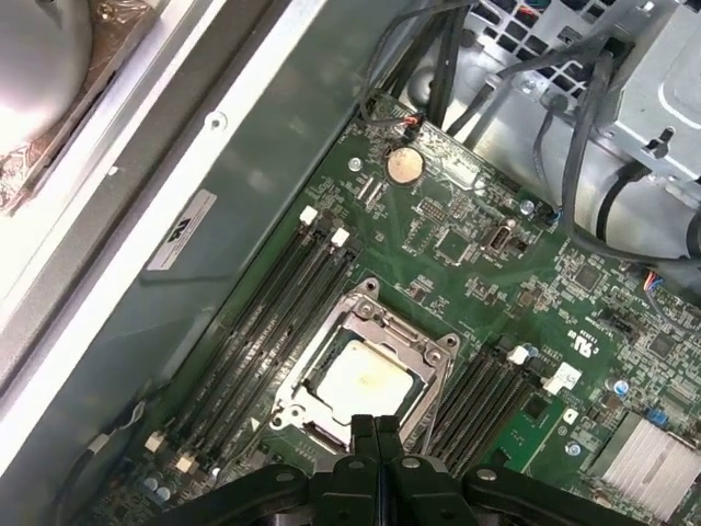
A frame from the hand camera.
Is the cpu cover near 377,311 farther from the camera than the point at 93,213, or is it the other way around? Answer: the cpu cover near 377,311
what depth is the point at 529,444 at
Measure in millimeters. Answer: 219 millimeters
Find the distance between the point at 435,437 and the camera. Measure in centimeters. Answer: 24.4 centimeters
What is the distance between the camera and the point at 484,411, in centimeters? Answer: 24.2 centimeters
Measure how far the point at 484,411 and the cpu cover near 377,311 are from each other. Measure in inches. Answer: 3.2 inches
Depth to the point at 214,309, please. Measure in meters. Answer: 0.242 meters
